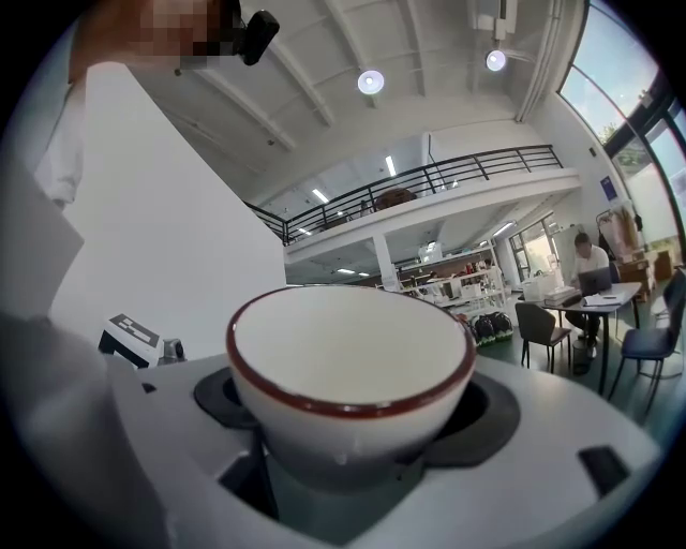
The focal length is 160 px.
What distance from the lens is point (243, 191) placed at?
5.823m

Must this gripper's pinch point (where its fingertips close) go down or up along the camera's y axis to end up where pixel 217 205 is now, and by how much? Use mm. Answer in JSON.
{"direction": "up", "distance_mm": 603}

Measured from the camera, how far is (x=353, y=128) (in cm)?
398.3

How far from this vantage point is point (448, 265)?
21.978 ft

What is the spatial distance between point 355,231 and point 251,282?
2547 millimetres

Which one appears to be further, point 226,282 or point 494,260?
point 494,260

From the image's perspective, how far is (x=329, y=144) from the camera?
14.076 ft

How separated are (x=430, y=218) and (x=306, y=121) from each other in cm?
481.6

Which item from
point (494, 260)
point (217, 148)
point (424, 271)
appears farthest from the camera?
point (424, 271)

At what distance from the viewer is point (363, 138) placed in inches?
153.48

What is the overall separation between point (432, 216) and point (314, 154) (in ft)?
13.509

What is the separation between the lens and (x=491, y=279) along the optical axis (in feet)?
8.135

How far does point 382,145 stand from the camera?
147.24 inches

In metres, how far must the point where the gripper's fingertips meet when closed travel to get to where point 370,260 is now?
6.865

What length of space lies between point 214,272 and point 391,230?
116.47 inches

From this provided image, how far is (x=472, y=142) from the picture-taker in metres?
2.725

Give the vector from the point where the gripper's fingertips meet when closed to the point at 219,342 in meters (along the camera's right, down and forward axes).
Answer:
(-0.862, 0.440, 0.772)

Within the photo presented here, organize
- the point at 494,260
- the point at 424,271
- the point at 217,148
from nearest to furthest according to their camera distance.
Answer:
the point at 494,260, the point at 217,148, the point at 424,271

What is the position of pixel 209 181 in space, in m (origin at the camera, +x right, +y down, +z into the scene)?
(-1.171, -0.753, 1.029)

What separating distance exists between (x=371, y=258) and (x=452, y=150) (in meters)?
4.686

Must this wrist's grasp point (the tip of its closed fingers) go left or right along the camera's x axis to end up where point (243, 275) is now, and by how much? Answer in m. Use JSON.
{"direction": "left", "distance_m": 0.889}

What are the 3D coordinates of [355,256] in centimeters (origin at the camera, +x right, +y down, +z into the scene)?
(29.8, -47.7, 575.4)

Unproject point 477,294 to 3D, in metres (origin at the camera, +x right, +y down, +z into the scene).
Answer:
(2.325, 0.433, 2.415)

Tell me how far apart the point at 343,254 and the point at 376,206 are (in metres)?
2.152

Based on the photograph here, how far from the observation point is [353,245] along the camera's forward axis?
3641 mm

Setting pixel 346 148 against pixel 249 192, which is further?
pixel 249 192
